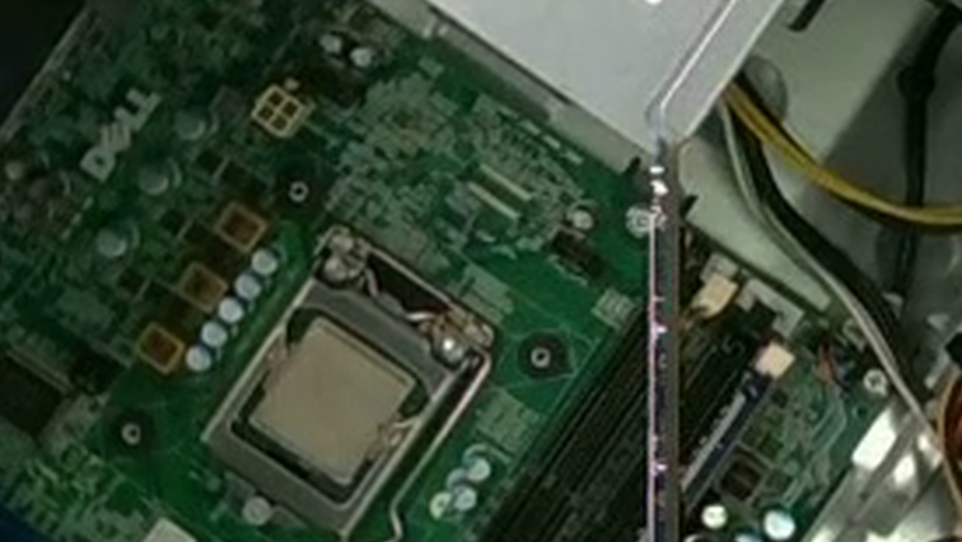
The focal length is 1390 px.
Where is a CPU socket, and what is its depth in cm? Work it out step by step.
Location: (327, 417)
Edges: (271, 502), (405, 310)
Span in pixels = √((405 − 271)² + (502 − 310)²) = 234 px
Physical span ≈ 5.9 cm
Depth = focal length × physical span / span in pixels = 1390 × 5.9 / 234 = 35.0 cm
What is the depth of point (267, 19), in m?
0.355
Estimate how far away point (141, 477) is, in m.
0.351
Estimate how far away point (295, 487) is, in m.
0.349
